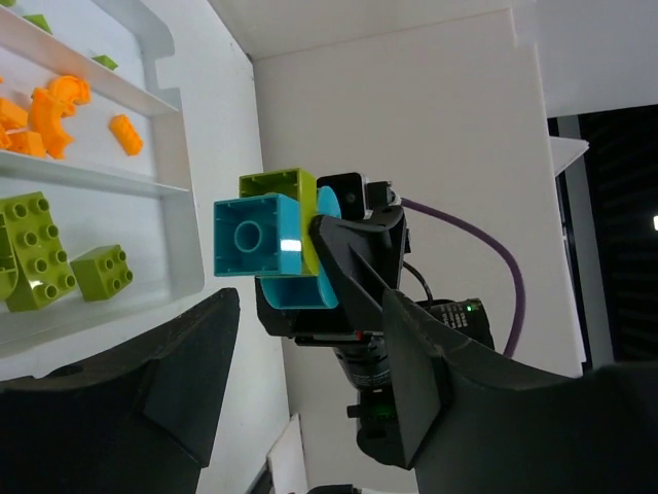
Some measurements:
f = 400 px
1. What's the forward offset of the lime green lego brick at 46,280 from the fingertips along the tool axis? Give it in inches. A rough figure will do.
2 inches
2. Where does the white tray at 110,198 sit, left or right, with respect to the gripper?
Left
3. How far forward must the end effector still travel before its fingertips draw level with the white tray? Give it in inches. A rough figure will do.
6 inches
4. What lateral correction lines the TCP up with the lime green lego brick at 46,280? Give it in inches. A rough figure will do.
Left 6 inches
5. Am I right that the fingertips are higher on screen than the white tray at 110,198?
No
